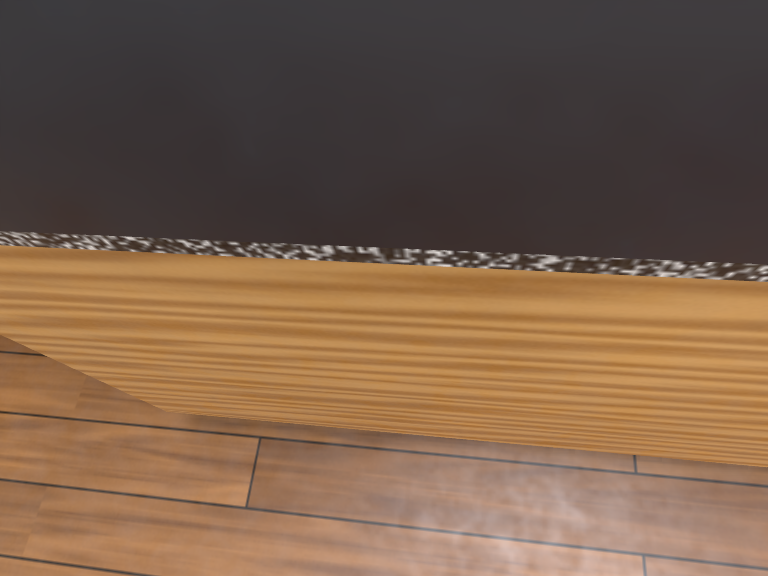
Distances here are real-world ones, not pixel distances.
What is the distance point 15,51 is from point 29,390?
4.324 feet

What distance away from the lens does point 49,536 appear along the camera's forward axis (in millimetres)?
1071

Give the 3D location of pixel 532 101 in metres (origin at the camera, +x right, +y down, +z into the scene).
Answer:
(0.042, -0.053, 0.148)

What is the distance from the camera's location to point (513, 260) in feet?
0.890

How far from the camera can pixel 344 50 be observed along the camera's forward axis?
0.139 meters

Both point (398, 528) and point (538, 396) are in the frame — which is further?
point (398, 528)

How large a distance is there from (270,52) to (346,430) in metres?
1.027

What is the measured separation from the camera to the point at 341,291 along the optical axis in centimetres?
42.9

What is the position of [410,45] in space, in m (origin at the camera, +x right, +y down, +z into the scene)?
(0.007, -0.063, 0.135)

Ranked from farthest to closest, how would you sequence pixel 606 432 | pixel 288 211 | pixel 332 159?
pixel 606 432 > pixel 288 211 > pixel 332 159

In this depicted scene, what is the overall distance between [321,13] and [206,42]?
35mm

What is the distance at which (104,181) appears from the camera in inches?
8.22

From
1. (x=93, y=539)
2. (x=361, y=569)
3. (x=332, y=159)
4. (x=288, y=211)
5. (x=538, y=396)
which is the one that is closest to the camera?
(x=332, y=159)

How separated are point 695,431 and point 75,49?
828mm

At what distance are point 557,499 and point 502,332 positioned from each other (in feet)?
2.243

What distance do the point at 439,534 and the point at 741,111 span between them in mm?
1001

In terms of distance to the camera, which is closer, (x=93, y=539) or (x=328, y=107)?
(x=328, y=107)

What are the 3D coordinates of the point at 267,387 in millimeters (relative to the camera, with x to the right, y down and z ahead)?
(-171, 146, 771)

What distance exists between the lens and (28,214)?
0.789 feet

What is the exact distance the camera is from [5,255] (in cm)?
43.7

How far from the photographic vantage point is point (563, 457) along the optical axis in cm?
103.6

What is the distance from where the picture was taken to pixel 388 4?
126mm
